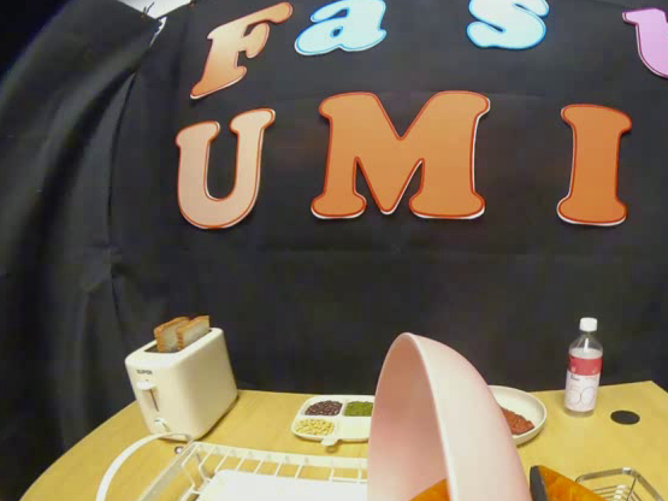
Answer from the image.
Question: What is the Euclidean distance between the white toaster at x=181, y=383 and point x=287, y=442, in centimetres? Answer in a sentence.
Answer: It comes to 19.7 cm.

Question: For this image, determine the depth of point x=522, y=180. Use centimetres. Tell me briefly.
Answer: Approximately 70.7 cm.

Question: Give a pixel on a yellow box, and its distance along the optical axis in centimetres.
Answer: I don't see the yellow box anywhere in the frame.

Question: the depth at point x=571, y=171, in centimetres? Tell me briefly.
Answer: Estimated at 67.8 cm.

